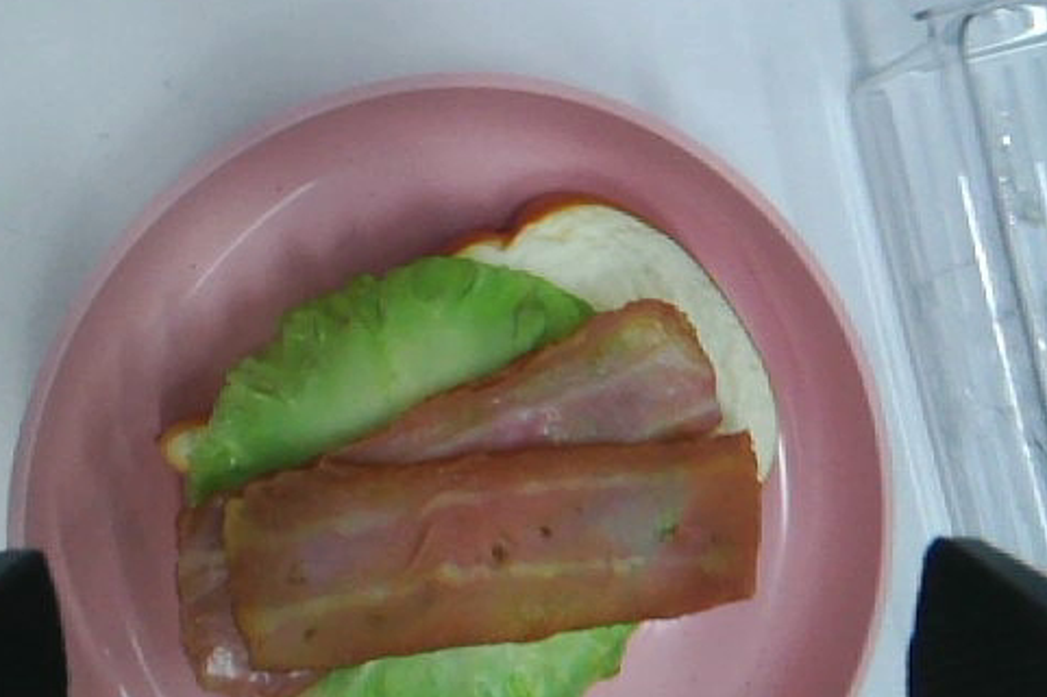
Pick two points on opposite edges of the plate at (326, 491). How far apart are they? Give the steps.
Real size ≈ 20.7 cm
Edge pixels: (11, 491), (884, 491)
Size in pixels = 884 - 11 = 873 px
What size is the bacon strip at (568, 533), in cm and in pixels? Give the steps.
Real size ≈ 12.6 cm
Edge pixels: (231, 576), (758, 510)
Size in pixels = sqrt((758 - 231)^2 + (576 - 510)^2) = 531 px
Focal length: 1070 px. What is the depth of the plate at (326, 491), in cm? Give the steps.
Depth = focal length * real size / size in pixels = 1070 * 20.7 / 873 = 25.4 cm
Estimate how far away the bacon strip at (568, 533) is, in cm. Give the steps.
Depth = focal length * real size / size in pixels = 1070 * 12.6 / 531 = 25.4 cm
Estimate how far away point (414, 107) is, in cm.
24.6
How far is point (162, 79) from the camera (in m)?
0.26
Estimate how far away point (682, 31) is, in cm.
29.4
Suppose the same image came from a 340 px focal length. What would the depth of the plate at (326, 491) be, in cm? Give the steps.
Depth = focal length * real size / size in pixels = 340 * 20.7 / 873 = 8.1 cm
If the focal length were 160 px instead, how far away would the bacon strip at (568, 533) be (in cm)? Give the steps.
Depth = focal length * real size / size in pixels = 160 * 12.6 / 531 = 3.8 cm
